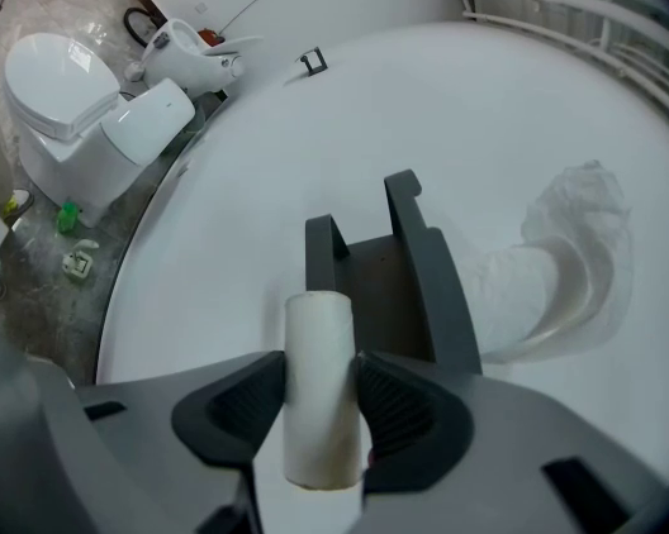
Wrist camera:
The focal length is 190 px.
**Question:** From where this photo was taken, how far away is point (333,325)? (Unit: millimetres)
**Answer:** 100 millimetres from the camera.

**Question:** How far away does point (487,163) sit from the point where this was shot? (Unit: millimetres)
**Answer:** It's about 191 millimetres away.

**Question:** I'd like the distance from the camera to point (178,106). (Unit: millimetres)
**Answer:** The depth is 340 millimetres.

**Question:** Camera distance of point (233,129)? (Unit: millimetres)
**Answer:** It's about 602 millimetres away.

**Question:** Nearer to camera: point (499,290), or point (379,408)?
**Answer:** Point (379,408) is the nearer one.

